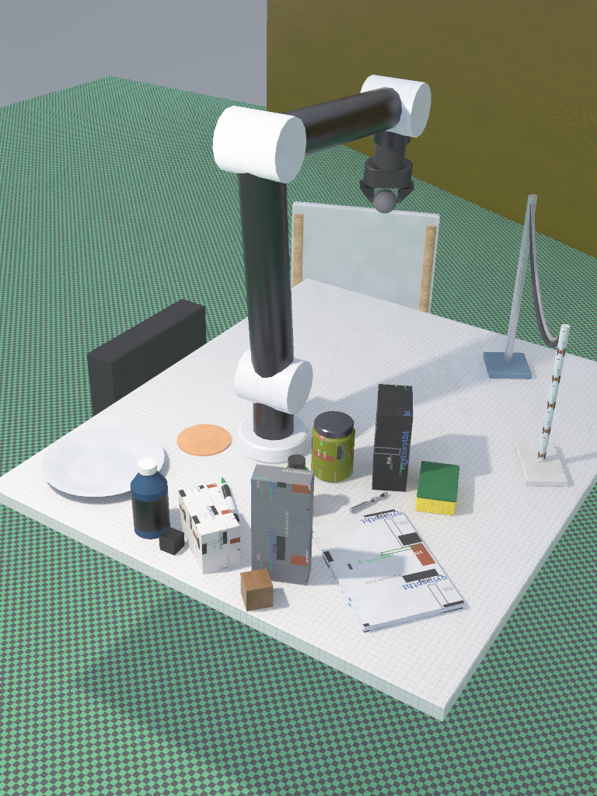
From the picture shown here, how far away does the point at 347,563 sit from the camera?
1.572 m

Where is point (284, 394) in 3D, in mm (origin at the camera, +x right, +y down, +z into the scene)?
(-26, -6, 1740)

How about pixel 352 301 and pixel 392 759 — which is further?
pixel 352 301

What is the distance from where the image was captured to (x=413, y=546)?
1.611 metres

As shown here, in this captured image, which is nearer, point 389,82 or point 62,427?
point 389,82

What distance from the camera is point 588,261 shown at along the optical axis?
4581 millimetres

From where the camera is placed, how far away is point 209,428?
1.911 metres

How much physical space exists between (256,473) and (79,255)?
10.833ft

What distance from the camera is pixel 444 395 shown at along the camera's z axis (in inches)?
80.42

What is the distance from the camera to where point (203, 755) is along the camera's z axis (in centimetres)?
219.0

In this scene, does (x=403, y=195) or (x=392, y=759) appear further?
(x=392, y=759)

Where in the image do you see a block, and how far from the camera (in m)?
(172, 541), 1.583 m

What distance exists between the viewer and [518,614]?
101.94 inches

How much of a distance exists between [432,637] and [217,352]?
37.00 inches

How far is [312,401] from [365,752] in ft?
2.721

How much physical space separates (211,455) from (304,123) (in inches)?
25.14

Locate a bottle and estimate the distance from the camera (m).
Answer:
(149, 500), 1.589 m

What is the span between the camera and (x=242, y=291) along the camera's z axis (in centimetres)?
422.9

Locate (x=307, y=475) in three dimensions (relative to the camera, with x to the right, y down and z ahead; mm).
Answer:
(13, 116, 1460)
